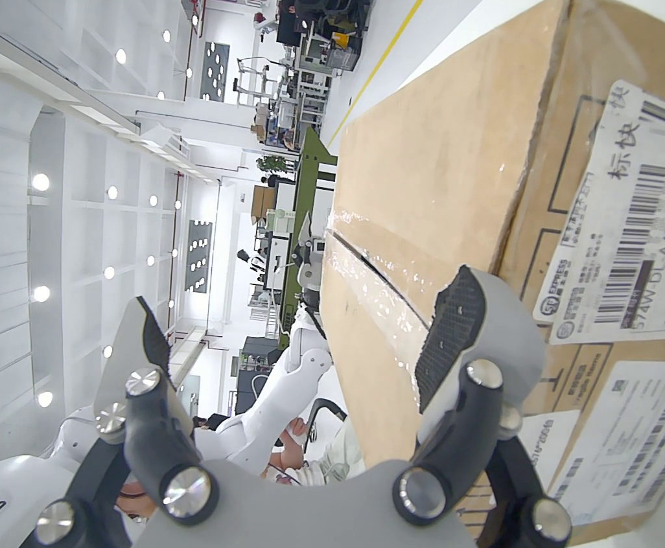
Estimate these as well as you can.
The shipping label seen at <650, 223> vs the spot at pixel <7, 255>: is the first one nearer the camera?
yes
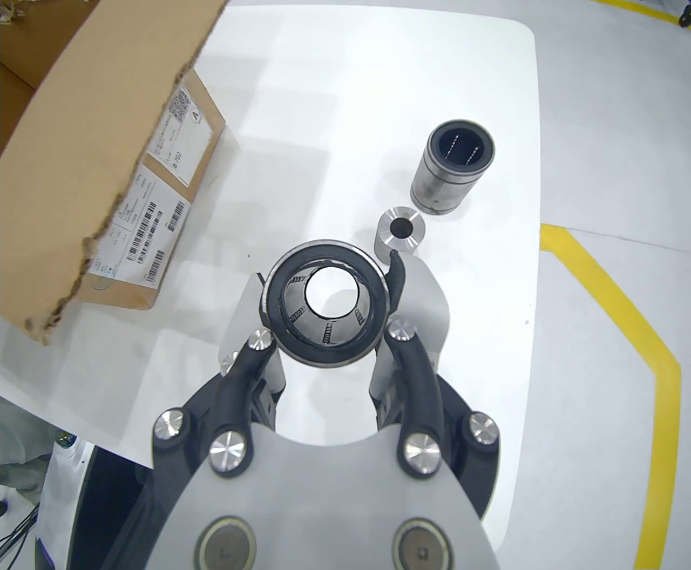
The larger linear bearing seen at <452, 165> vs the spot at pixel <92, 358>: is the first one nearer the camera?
yes
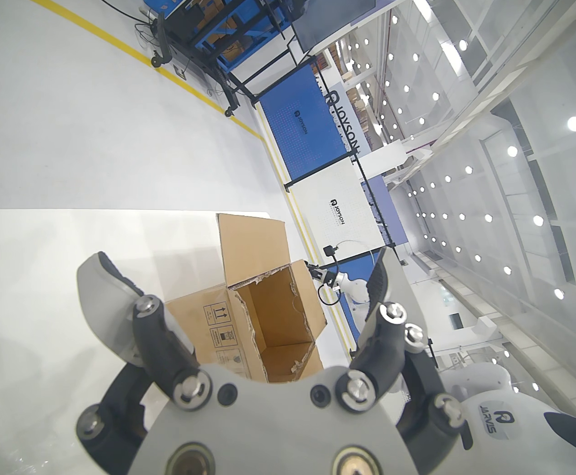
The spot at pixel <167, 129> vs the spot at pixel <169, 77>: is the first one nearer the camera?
yes
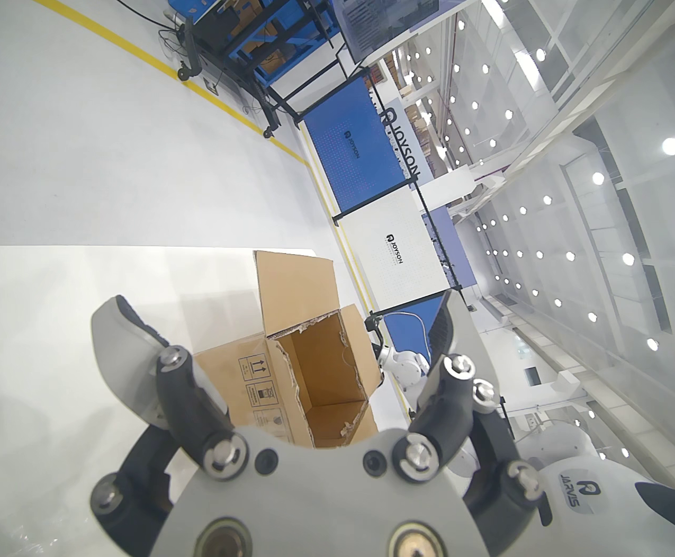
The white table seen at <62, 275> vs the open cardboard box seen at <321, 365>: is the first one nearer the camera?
yes
